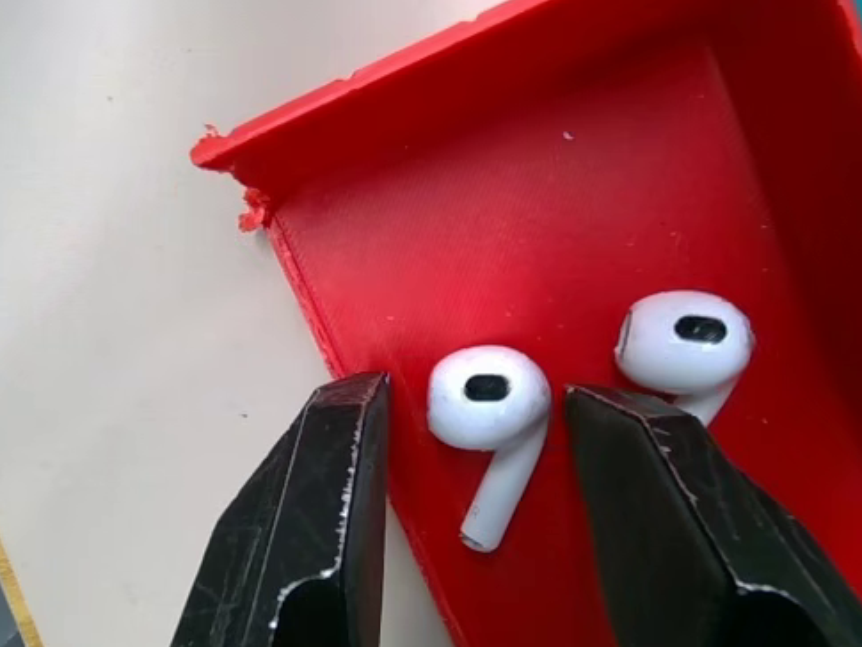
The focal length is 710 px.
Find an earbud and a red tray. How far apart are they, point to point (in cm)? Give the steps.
Earbud: pixel (491, 395), depth ~ 9.8 cm
Red tray: pixel (663, 119), depth ~ 10.2 cm
Difference across the image ~ 4.7 cm
Depth difference = 10.2 - 9.8 = 0.4 cm
Total distance = sqrt(difference across the image**2 + depth difference**2) = sqrt(4.7**2 + 0.4**2) = 4.7 cm
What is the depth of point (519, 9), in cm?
7.1
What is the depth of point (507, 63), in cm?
8.6
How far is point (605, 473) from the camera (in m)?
0.084
